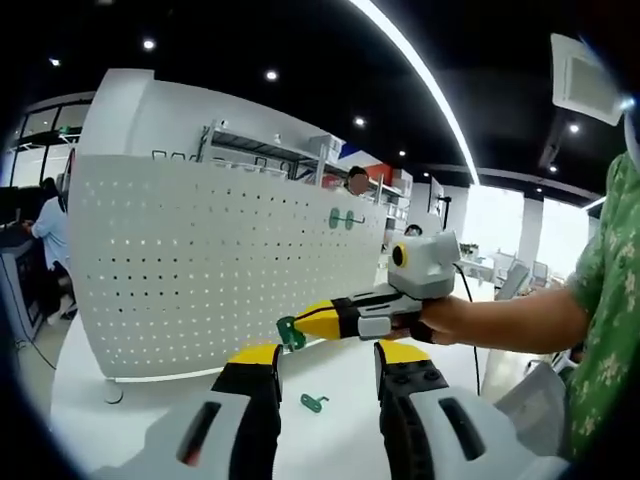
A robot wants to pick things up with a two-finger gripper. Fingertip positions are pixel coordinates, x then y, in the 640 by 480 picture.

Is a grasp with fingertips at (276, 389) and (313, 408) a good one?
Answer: No

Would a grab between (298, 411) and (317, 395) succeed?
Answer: Yes

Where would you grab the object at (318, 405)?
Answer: [[291, 396], [331, 413]]

